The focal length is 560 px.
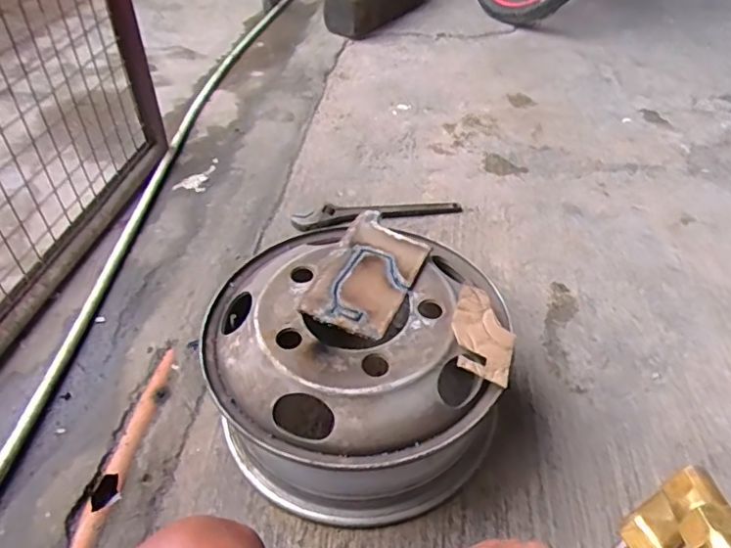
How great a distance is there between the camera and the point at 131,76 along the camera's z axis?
1269 mm

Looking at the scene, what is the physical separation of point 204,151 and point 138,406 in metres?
0.841

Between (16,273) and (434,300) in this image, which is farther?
(16,273)

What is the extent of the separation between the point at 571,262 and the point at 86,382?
0.958 meters

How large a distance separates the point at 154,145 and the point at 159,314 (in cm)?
53.7

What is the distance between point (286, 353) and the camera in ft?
2.382

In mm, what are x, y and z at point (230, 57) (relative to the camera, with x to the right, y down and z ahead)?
(-494, -793, 2036)

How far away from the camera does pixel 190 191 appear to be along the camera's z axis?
1353mm

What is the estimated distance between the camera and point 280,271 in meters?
0.837

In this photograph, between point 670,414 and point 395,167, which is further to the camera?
point 395,167

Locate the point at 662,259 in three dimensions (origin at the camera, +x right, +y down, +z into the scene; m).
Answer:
(0.634, -0.030, 1.189)

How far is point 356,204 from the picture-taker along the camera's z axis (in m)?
1.311

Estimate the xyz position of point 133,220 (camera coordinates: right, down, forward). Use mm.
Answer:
(-531, -122, 1274)

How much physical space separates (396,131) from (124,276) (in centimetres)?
85.6

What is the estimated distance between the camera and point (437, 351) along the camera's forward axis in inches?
28.23

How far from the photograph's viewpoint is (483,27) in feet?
7.545

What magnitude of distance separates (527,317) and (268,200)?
65.6cm

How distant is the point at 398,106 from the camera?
5.709 feet

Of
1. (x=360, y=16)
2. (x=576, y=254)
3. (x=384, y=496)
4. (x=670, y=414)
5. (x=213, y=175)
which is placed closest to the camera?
(x=384, y=496)

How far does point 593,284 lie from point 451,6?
1.744 metres

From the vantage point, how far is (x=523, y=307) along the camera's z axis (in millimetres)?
1065

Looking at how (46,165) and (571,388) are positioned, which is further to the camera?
(46,165)

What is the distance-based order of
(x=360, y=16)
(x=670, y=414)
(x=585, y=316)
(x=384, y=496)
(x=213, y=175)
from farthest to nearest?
(x=360, y=16)
(x=213, y=175)
(x=585, y=316)
(x=670, y=414)
(x=384, y=496)
